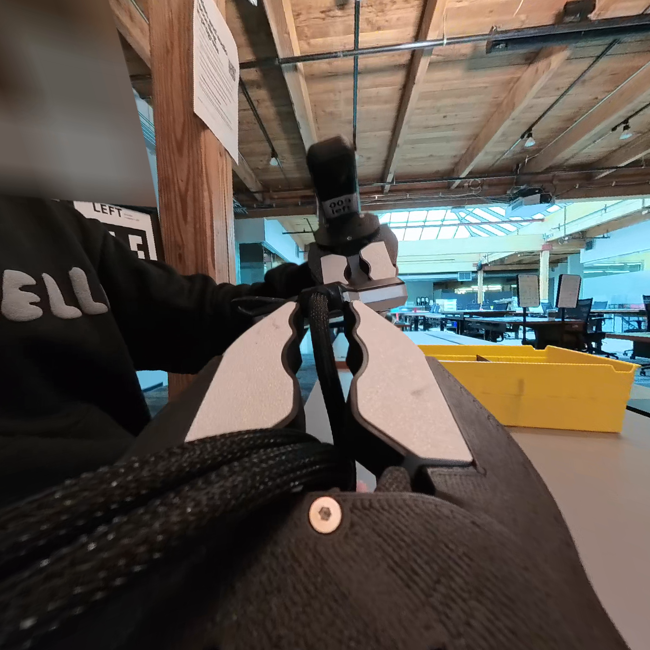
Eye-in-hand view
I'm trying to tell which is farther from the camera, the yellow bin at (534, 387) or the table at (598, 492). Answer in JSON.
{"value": "yellow bin"}
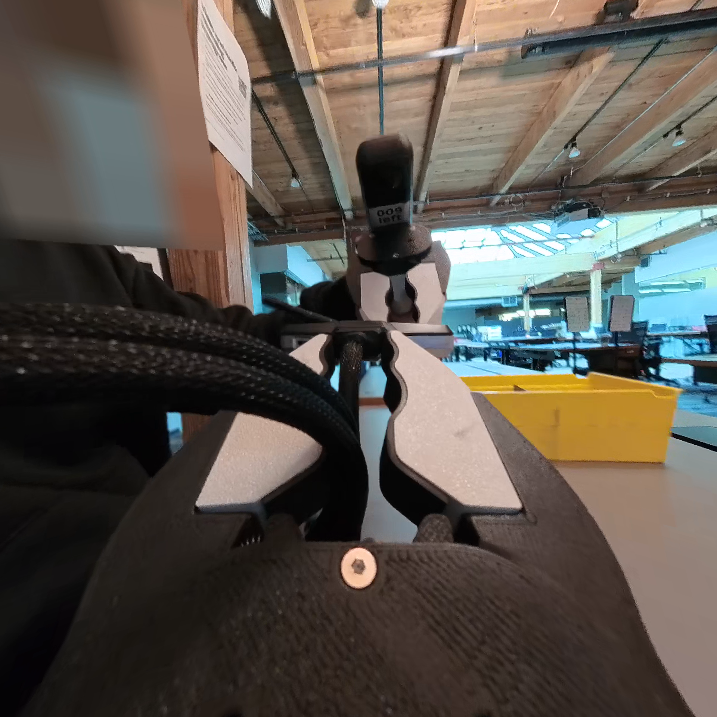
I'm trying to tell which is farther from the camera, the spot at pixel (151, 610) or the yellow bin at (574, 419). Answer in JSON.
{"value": "yellow bin at (574, 419)"}
